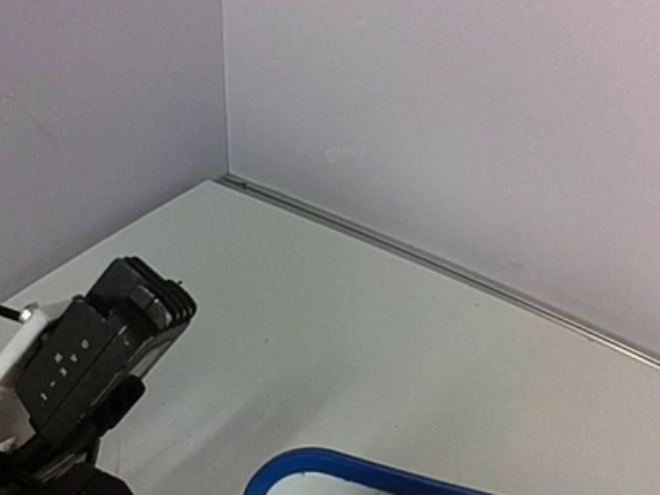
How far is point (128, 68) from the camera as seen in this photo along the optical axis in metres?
0.534

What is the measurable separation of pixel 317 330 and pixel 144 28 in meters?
0.356

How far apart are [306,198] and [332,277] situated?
0.168m

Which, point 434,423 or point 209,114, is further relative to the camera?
point 209,114

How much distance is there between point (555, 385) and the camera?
42.3 cm

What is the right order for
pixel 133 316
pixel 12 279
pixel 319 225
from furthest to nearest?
pixel 319 225
pixel 12 279
pixel 133 316

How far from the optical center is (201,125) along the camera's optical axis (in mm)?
655

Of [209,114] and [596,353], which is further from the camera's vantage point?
[209,114]

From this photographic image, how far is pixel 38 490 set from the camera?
145 millimetres

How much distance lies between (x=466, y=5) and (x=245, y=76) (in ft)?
0.948

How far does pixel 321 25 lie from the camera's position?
54.6 centimetres

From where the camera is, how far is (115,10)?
491 mm

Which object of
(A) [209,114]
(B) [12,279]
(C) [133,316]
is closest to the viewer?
(C) [133,316]

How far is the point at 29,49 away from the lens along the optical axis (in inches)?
16.98

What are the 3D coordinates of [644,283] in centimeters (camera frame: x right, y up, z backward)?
(29.1, -2.9, -46.0)

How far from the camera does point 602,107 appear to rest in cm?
42.0

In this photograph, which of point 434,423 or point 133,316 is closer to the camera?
point 133,316

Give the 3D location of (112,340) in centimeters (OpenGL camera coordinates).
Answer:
(-5.3, -2.2, -12.8)

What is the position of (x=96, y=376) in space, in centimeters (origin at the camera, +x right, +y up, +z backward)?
(-5.8, -3.2, -12.8)

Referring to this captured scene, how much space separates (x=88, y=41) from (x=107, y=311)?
0.448 metres

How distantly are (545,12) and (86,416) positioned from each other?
0.441 meters

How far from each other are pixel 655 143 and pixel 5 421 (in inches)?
18.56

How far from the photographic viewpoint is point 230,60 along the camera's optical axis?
640 mm
